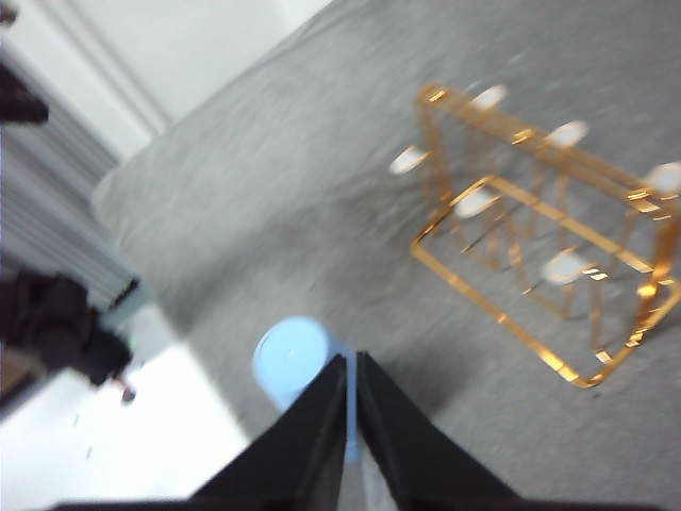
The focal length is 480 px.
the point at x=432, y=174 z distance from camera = 59.2 centimeters
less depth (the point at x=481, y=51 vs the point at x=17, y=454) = the point at x=17, y=454
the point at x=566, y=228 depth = 49.1 centimeters
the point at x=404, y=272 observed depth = 52.5 centimeters
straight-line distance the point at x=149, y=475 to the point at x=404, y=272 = 33.5 centimeters
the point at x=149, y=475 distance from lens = 48.7 centimeters
